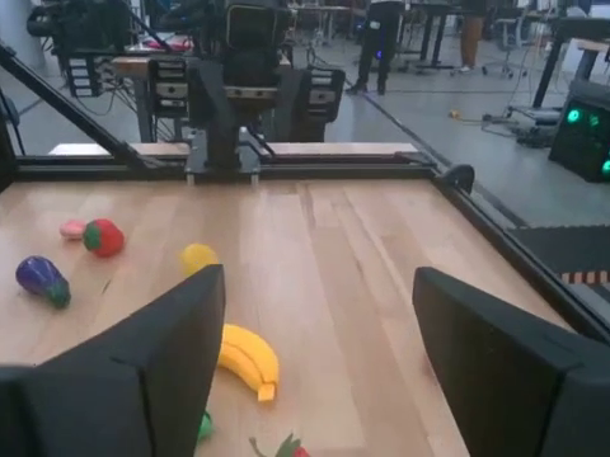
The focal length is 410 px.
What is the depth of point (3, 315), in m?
0.408
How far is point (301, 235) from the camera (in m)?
0.562
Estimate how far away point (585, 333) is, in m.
0.403
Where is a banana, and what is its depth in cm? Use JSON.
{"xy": [247, 357], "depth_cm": 33.9}
